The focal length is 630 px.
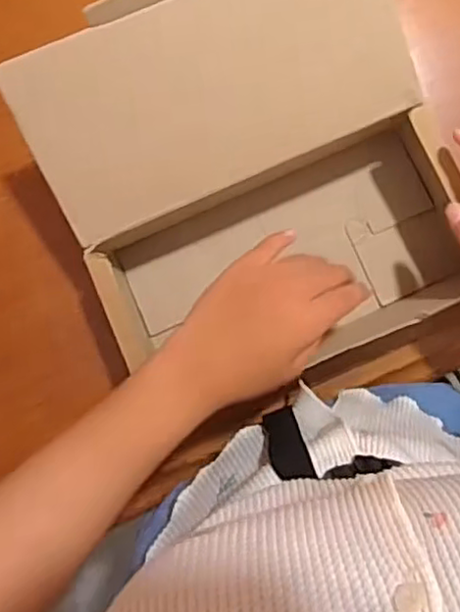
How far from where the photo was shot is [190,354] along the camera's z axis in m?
0.399

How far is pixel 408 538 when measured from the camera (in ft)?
0.884

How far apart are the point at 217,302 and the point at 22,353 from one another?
239mm

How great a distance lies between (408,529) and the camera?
10.74 inches

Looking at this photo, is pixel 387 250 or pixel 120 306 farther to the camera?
pixel 387 250

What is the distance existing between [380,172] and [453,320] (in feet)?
0.476

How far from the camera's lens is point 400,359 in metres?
0.552

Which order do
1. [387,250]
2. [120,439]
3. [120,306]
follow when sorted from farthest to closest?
[387,250] → [120,306] → [120,439]

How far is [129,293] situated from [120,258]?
3.2 centimetres

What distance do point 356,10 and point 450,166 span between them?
0.437 ft

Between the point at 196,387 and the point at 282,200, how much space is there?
0.699ft

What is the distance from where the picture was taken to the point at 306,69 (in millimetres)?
416

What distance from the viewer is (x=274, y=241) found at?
0.437 m

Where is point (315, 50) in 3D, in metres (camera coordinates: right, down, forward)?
(0.059, -0.177, 0.410)

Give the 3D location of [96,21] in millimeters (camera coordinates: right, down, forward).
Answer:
(-86, -183, 384)

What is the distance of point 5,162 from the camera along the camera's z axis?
1.843 ft

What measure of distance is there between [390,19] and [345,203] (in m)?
0.174

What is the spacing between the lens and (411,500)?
29.1 centimetres

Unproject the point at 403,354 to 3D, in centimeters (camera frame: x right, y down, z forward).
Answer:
(14.9, 3.8, 55.0)

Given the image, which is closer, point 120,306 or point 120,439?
point 120,439

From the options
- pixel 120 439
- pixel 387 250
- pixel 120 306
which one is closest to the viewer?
pixel 120 439

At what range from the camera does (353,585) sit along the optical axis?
26.2 centimetres
